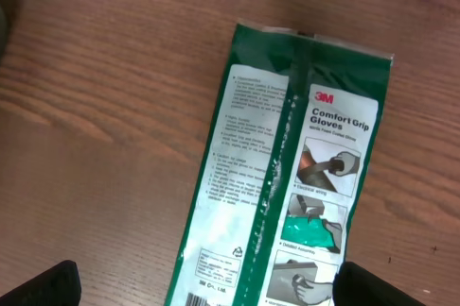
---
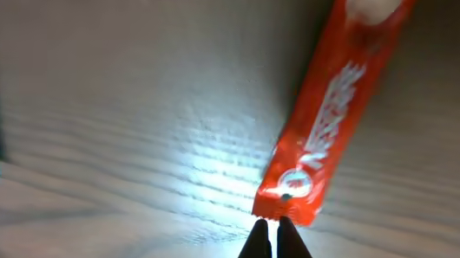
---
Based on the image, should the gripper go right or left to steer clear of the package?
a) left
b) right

a)

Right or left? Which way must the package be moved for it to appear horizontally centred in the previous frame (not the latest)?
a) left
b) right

a)

